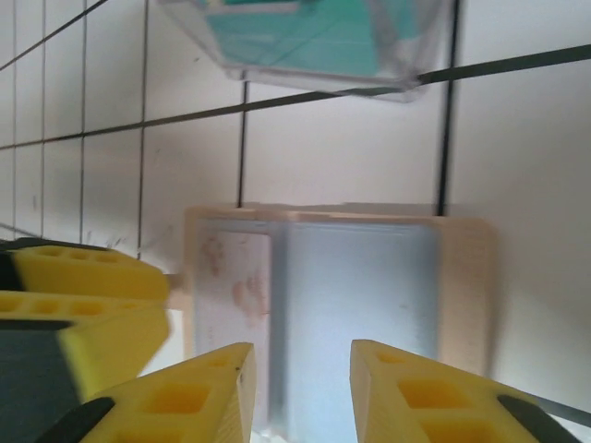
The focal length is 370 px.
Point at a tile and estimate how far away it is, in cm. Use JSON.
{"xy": [65, 60], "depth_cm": 32.8}
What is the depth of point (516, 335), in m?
0.109
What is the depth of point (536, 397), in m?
0.106
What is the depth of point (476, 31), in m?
0.114
